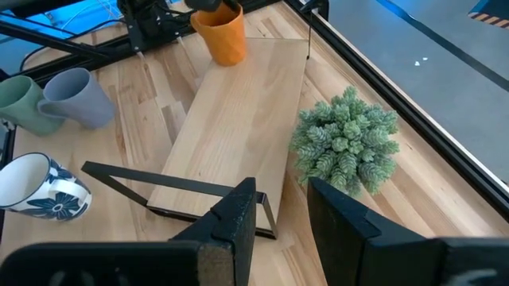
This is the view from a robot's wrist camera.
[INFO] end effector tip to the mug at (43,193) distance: 39.9 cm.
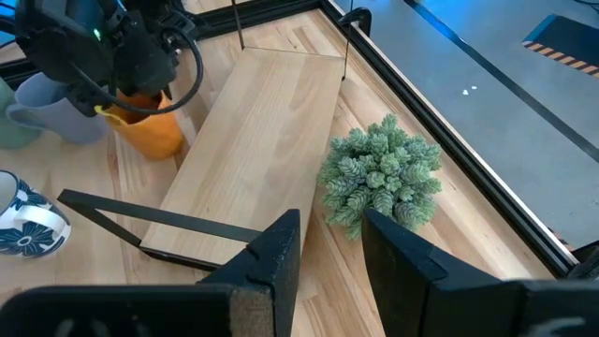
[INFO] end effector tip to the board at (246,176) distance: 32.4 cm.
